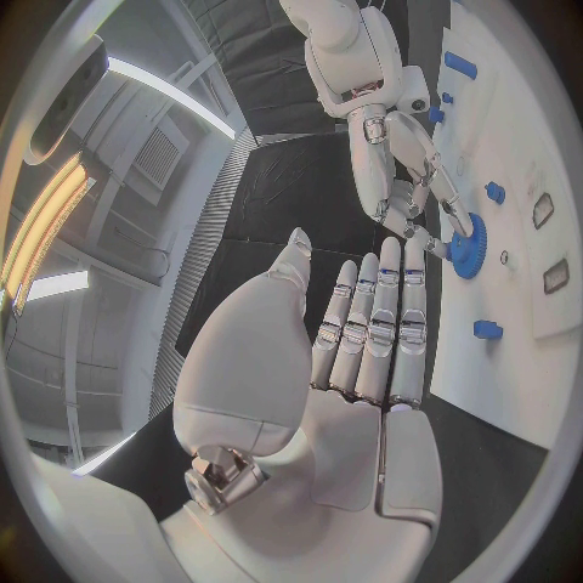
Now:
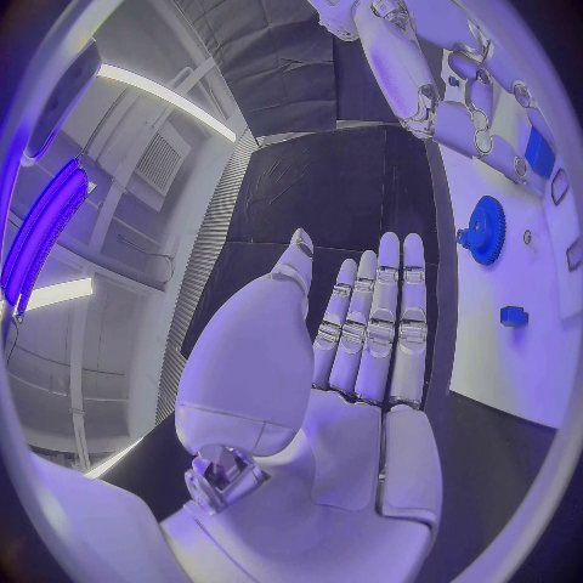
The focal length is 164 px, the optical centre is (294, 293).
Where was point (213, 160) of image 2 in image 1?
[211, 157]
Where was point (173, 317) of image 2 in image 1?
[167, 312]
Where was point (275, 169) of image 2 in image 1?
[273, 169]
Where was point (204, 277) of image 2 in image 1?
[200, 273]
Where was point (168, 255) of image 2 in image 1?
[164, 250]
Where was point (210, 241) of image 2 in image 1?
[207, 237]
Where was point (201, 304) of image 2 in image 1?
[196, 300]
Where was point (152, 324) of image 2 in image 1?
[147, 319]
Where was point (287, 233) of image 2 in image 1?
[284, 233]
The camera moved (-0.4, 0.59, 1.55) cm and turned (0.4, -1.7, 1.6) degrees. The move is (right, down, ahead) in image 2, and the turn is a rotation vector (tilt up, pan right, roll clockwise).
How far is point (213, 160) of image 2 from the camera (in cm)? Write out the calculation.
Match in image 1: (211, 157)
Lens distortion: too large to triangulate
Depth by eye ≈ 171.4 cm
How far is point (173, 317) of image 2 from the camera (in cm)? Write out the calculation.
Match in image 1: (167, 312)
Lens distortion: too large to triangulate
Depth by eye ≈ 145.3 cm
